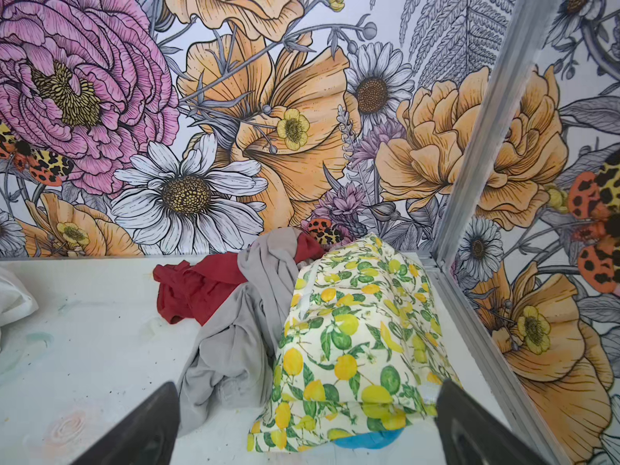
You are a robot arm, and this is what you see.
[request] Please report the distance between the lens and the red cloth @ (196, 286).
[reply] 45.8 cm
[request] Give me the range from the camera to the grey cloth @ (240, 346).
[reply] 30.4 cm
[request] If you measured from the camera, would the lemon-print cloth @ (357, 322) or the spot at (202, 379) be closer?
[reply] the lemon-print cloth @ (357, 322)
